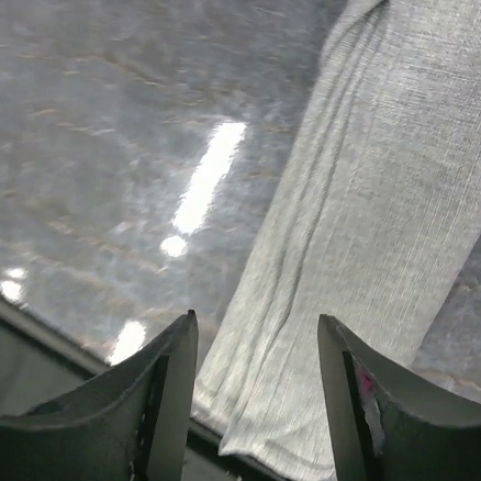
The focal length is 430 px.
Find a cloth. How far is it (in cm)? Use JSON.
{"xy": [434, 96], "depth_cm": 16.8}
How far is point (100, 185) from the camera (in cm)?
22.9
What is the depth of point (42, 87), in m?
0.219
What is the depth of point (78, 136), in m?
0.223
